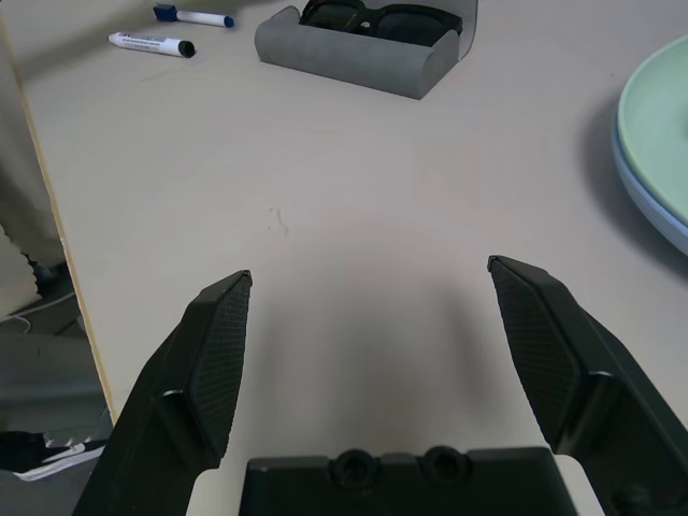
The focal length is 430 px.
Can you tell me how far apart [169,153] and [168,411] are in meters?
0.258

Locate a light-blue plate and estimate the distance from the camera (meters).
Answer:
(645, 194), 0.183 meters

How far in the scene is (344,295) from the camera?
0.206m

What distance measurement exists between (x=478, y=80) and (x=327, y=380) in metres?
0.245

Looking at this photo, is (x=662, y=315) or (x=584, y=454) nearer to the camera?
(x=584, y=454)

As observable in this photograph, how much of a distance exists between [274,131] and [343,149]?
0.186ft

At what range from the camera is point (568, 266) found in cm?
20.0

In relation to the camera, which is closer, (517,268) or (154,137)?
(517,268)

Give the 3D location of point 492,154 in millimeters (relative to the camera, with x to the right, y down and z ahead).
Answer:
(93, -63, 255)

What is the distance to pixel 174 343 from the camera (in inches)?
3.60

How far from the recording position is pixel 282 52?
345 mm

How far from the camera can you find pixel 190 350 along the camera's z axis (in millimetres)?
89

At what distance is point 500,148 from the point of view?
0.843 feet

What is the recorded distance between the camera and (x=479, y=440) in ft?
0.517

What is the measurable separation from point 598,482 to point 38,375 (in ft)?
1.397

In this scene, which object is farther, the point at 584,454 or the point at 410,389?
the point at 410,389

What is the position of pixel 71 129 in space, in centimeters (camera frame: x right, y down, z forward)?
(-21.7, -10.4, 34.0)

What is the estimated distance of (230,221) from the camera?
0.247 m
